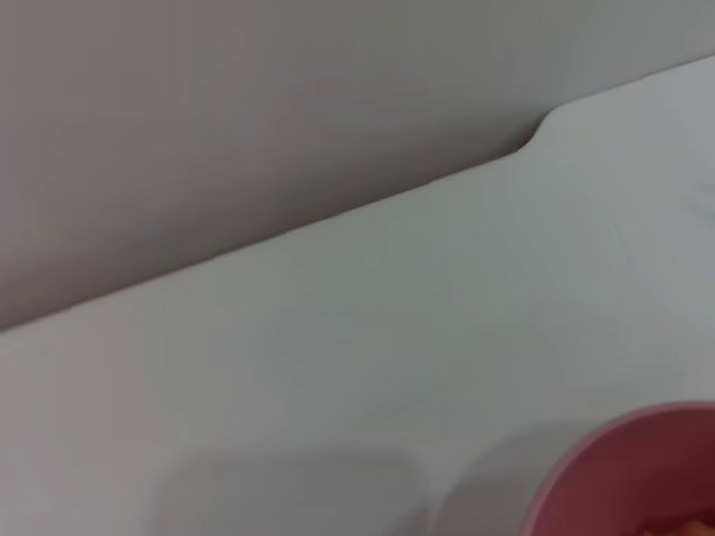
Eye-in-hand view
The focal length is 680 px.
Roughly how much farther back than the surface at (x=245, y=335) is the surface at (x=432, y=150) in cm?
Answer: 9
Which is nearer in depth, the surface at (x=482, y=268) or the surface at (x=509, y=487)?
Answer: surface at (x=509, y=487)
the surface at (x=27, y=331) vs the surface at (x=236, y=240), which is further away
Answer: surface at (x=236, y=240)
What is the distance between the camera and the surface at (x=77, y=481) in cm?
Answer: 26
